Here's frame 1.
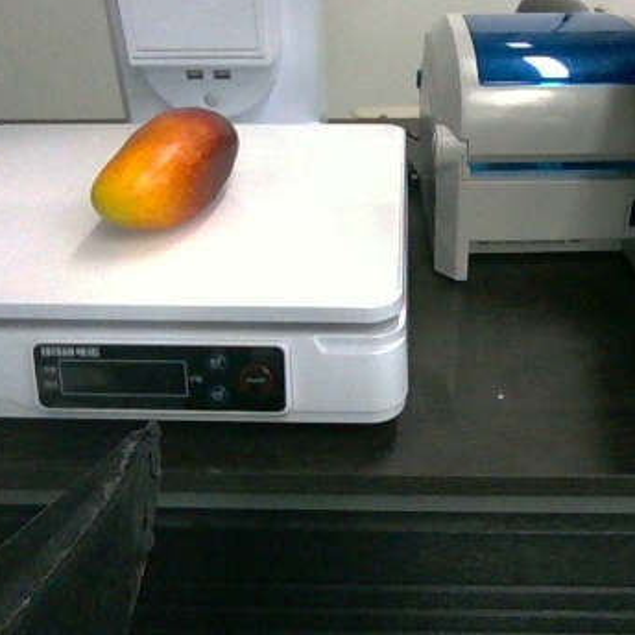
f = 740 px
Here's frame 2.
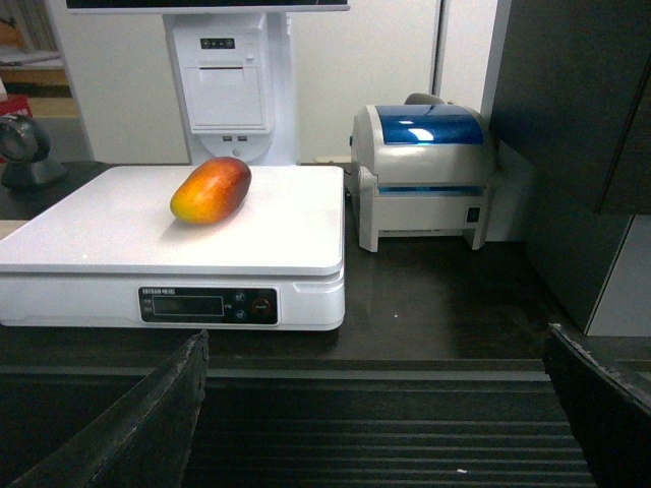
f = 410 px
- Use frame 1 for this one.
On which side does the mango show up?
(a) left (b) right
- (a)
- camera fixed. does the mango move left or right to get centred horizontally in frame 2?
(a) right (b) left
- (a)
